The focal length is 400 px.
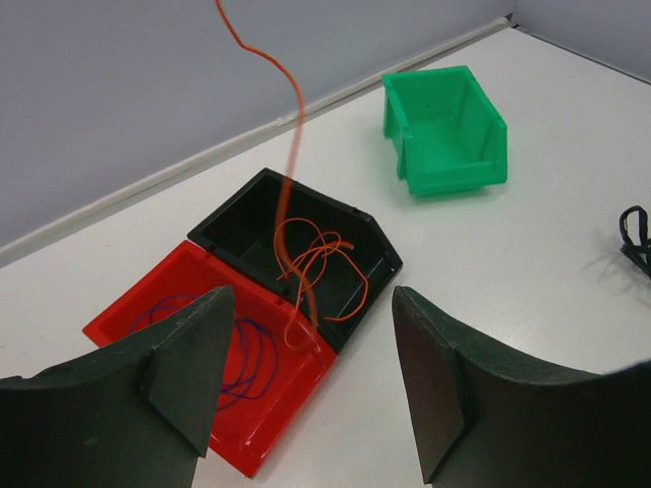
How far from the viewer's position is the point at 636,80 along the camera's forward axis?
0.631 meters

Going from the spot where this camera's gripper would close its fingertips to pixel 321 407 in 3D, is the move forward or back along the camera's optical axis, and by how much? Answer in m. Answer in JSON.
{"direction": "forward", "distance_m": 0.209}

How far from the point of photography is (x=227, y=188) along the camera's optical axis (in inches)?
21.17

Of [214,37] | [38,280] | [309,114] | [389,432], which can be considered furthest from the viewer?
[309,114]

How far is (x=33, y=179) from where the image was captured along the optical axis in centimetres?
48.0

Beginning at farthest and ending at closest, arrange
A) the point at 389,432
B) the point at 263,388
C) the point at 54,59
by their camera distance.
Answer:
the point at 54,59 > the point at 263,388 > the point at 389,432

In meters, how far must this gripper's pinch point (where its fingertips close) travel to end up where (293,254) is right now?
0.310

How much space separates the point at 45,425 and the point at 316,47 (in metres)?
0.636

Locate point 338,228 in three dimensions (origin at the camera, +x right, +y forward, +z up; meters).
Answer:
(0.010, 0.423, 0.023)

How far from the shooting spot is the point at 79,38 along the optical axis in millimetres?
417

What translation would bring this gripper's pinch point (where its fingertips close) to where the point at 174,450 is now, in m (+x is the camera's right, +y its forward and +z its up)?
(-0.030, -0.057, -0.031)

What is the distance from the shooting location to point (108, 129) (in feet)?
1.625

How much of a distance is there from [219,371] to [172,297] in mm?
286

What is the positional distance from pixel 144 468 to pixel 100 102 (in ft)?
1.661

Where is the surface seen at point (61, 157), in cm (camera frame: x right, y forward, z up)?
(-32.7, 48.3, 11.4)

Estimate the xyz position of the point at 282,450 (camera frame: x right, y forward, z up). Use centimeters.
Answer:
(-3.9, 33.8, -17.2)

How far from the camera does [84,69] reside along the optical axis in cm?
43.9

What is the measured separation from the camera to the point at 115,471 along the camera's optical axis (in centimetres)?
7.1

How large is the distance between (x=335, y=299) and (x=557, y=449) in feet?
1.208

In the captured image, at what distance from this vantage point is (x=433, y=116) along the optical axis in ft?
1.937

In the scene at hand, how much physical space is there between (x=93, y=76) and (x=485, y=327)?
0.508 meters

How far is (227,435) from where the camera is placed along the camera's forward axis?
0.345 meters

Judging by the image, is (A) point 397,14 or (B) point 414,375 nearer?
(B) point 414,375

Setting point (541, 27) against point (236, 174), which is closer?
point (236, 174)

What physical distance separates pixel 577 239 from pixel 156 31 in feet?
1.773

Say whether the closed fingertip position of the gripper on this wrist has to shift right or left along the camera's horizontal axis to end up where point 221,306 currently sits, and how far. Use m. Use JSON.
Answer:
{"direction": "left", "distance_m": 0.030}

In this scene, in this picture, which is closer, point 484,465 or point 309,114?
point 484,465
